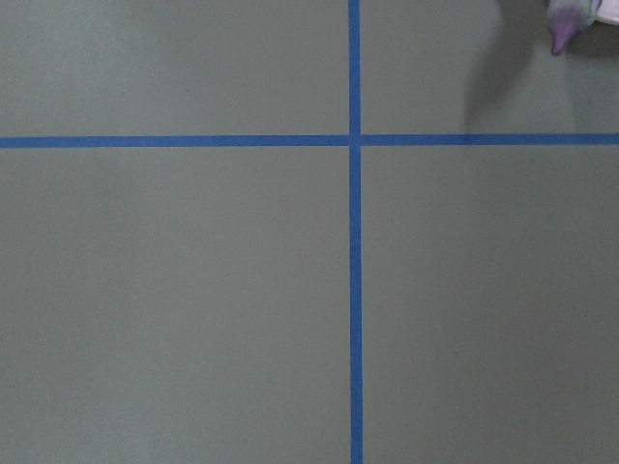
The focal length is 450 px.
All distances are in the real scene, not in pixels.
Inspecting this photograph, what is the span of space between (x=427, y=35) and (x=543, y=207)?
18.2cm

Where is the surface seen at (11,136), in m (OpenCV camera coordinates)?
(-0.270, -0.088, 0.405)

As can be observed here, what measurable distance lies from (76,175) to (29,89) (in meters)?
0.093

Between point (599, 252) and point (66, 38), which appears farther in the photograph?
point (66, 38)

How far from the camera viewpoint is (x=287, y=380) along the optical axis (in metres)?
0.383

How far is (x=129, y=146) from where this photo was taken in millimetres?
401

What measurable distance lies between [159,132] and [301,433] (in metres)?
0.290

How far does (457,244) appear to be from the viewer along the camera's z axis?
0.387 metres

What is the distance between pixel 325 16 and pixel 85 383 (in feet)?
1.270

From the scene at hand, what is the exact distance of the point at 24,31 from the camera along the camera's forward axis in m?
0.412

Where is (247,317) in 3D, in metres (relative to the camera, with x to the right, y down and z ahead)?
(-0.054, 0.072, 0.388)

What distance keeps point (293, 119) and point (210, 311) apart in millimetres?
184

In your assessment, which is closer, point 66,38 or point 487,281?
point 487,281

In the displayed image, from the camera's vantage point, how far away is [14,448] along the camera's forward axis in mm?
386

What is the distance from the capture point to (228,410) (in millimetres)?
383

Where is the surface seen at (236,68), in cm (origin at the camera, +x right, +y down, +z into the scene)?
(-6.6, -14.9, 40.4)

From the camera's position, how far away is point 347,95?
0.399 meters

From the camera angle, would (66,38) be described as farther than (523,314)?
Yes

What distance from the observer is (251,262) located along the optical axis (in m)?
0.391

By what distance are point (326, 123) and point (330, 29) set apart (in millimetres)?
86

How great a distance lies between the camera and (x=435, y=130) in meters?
0.395
